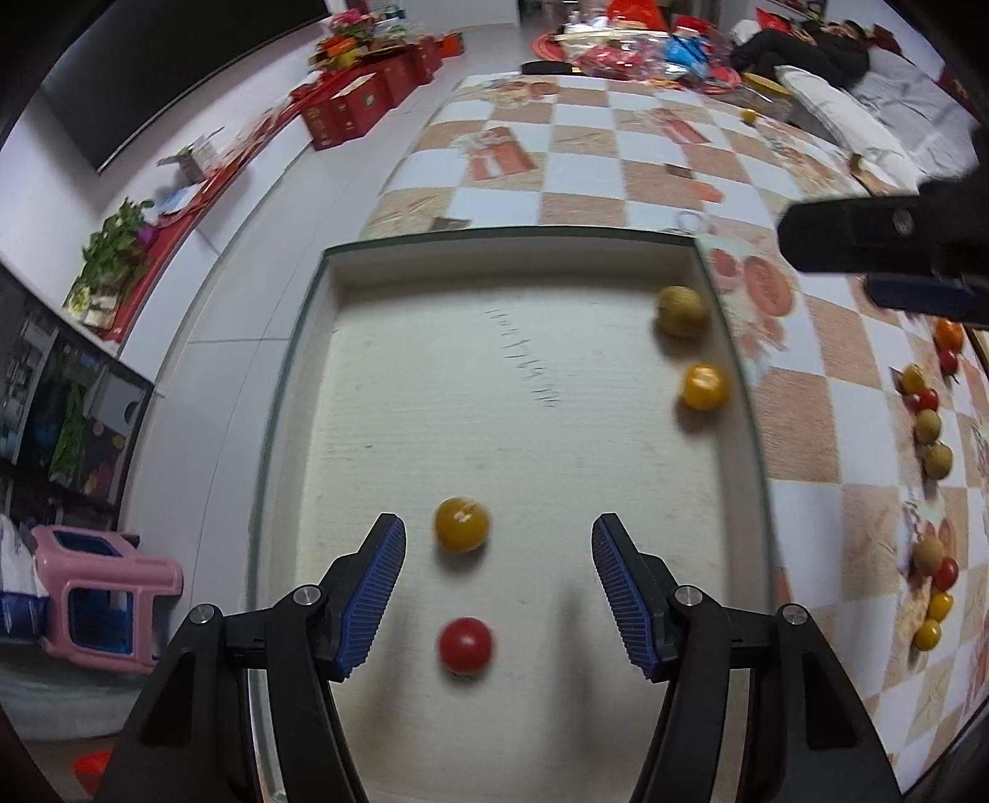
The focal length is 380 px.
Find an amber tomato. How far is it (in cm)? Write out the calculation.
Pixel: (461, 524)
Endpoints: (433, 520), (489, 532)
Size in the image = √((489 − 433)² + (532 − 520)²) = 57 px
True size ≈ 2.3 cm
Distance from the camera = focal length × true size / size in the image = 380 × 2.3 / 57 = 15.3 cm
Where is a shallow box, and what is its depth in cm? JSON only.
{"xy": [297, 346], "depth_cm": 16.6}
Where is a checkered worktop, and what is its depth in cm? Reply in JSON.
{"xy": [588, 154], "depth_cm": 26.3}
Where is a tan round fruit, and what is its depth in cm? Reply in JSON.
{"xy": [681, 310], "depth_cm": 16.6}
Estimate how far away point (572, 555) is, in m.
0.15
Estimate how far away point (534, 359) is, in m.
0.18
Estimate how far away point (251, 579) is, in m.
0.13
